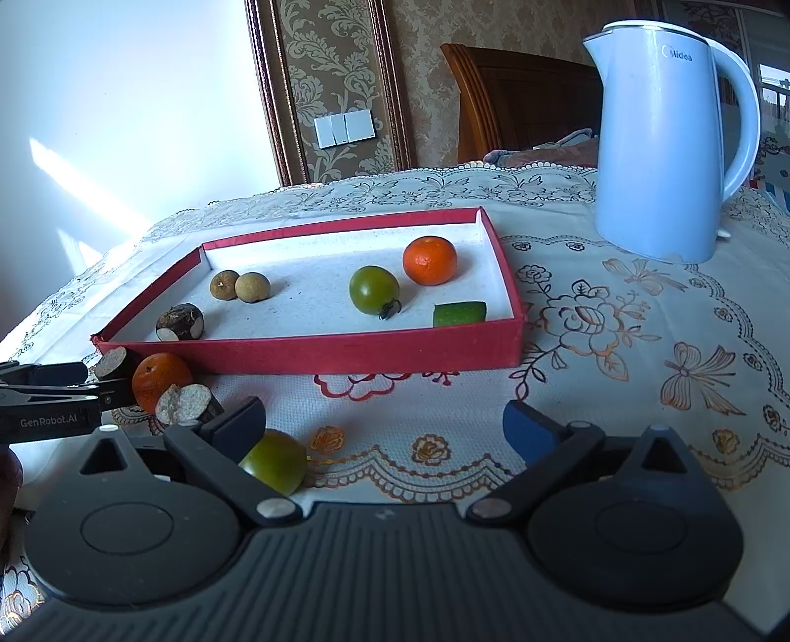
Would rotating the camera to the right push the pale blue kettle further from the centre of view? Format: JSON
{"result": "no"}
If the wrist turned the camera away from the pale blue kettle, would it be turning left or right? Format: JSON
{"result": "left"}
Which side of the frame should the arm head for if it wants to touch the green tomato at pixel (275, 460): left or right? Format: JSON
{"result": "left"}
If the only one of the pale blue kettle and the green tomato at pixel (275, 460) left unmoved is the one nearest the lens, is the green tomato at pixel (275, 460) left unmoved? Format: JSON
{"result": "yes"}
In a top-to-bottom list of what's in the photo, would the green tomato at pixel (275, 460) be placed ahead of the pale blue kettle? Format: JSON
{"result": "no"}
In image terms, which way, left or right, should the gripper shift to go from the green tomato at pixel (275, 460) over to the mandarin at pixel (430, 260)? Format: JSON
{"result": "right"}
